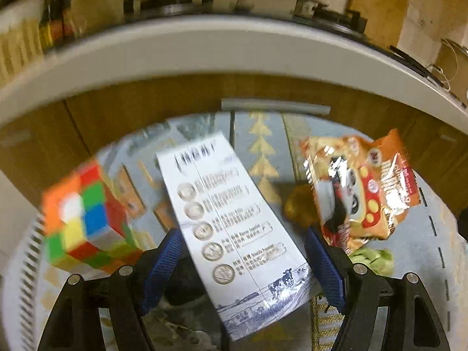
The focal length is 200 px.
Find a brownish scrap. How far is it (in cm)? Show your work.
Position in the image: (297, 206)
Opposite edges: (293, 185), (304, 230)
Size in pixels = sqrt((304 - 293)**2 + (230 - 185)**2) = 46 px
True size ~ 3.6 cm
Depth = focal length * true size / size in pixels = 200 * 3.6 / 46 = 15.7 cm
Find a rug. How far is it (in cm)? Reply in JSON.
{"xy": [264, 146], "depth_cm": 19.8}
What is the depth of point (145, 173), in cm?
17.0
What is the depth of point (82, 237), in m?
0.077
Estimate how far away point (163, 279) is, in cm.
8.0
